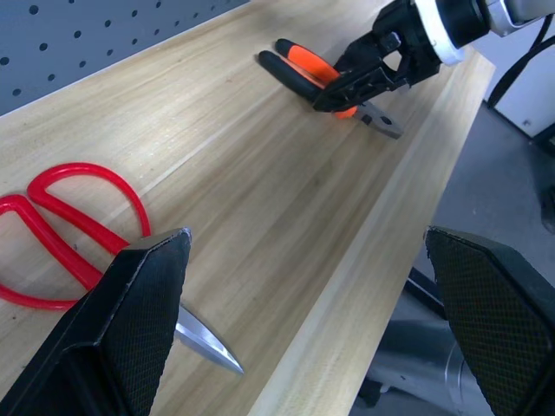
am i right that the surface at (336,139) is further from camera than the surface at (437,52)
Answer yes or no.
Yes.
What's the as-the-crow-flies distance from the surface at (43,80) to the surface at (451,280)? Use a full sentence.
The surface at (43,80) and the surface at (451,280) sit about 293 millimetres from each other.
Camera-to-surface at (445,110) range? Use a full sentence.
The surface at (445,110) appears at a camera distance of 404 millimetres.
